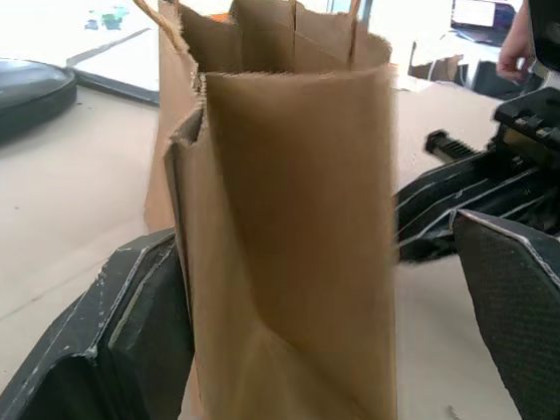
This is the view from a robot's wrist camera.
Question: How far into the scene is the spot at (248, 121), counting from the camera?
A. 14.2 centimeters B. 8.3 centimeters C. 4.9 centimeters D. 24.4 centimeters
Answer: B

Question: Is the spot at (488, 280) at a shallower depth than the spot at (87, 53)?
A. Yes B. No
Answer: A

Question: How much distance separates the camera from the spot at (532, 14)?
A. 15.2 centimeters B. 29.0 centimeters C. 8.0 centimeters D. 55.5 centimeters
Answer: A

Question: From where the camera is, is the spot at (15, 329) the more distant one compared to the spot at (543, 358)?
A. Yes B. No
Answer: A

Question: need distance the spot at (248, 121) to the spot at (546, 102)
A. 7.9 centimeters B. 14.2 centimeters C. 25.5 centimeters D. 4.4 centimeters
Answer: B

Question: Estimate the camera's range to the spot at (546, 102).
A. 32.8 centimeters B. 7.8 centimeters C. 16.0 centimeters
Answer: C

